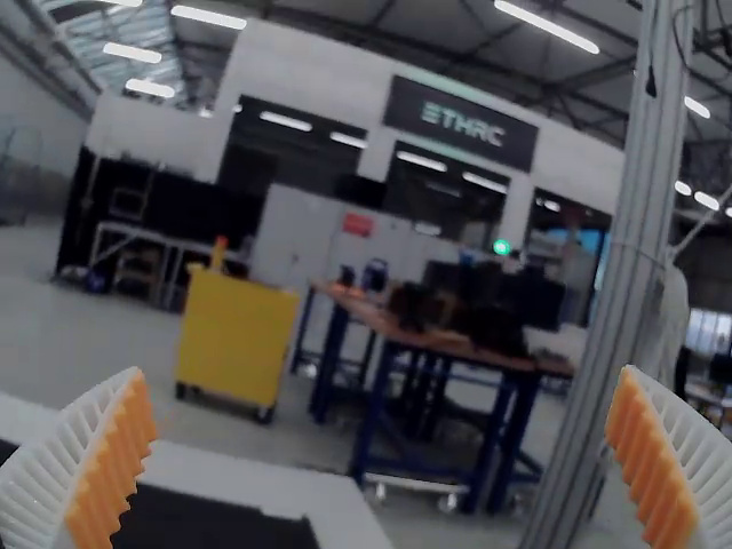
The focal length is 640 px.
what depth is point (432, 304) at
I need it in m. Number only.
3.41

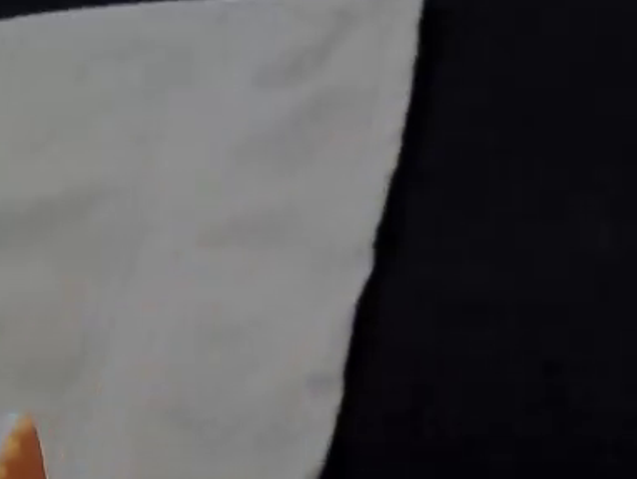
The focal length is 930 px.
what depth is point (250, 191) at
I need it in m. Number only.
0.30

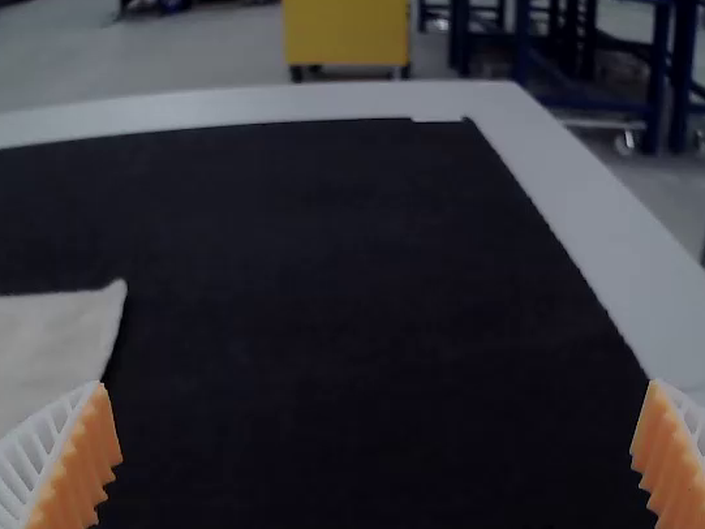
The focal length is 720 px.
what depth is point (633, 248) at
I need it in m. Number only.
0.59

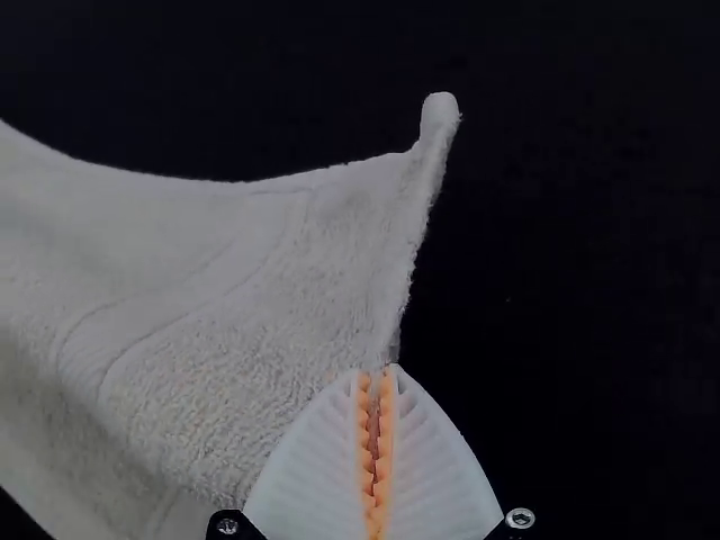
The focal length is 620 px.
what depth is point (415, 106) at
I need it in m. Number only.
0.25

